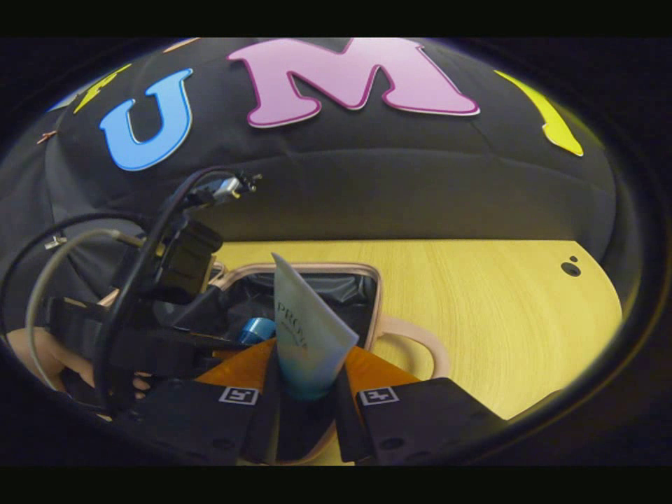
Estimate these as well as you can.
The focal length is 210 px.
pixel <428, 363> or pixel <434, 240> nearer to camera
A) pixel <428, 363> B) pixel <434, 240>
A
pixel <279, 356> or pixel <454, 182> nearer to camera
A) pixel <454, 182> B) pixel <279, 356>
B
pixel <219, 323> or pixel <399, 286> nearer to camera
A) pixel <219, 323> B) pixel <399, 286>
A
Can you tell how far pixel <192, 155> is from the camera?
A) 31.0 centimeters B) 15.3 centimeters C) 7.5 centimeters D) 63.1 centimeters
A
